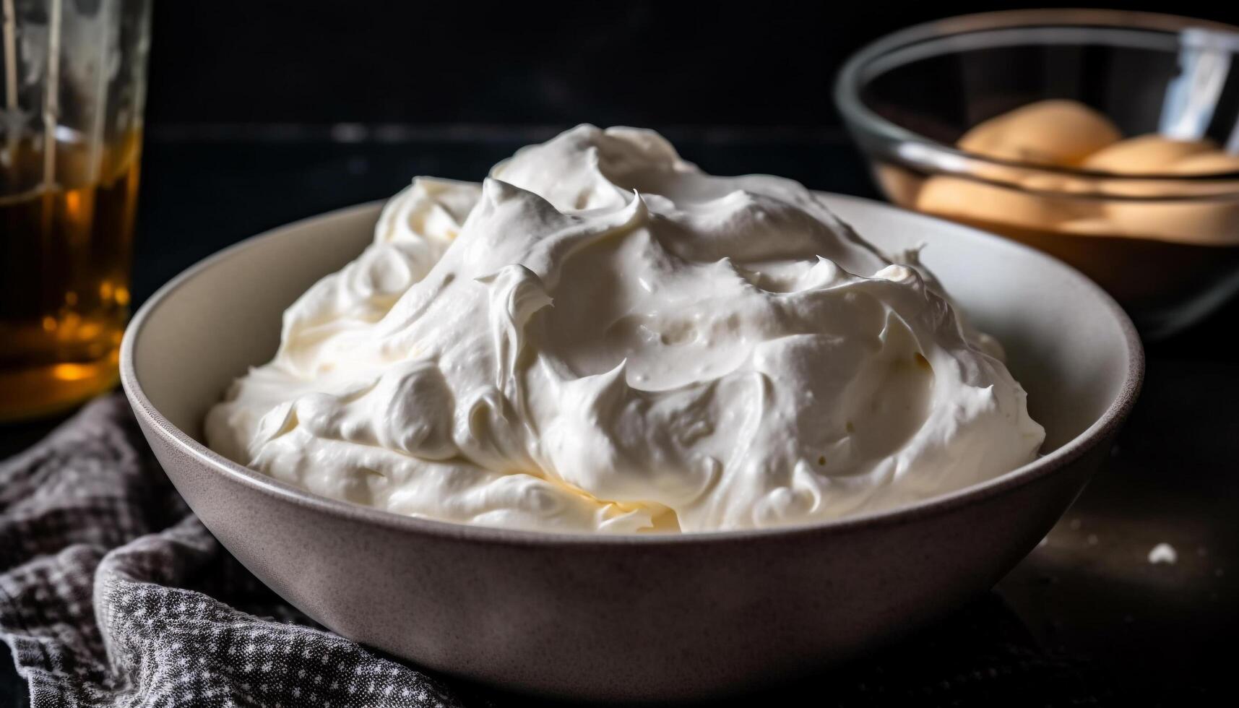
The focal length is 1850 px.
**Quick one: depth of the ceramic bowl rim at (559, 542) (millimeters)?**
409 millimeters

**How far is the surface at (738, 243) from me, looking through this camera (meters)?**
0.510 meters

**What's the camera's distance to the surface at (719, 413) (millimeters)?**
457 millimeters

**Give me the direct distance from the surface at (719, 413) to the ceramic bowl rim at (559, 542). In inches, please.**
2.6 inches

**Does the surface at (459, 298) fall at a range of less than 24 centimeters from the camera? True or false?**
False

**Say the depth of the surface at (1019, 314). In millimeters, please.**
574 millimeters

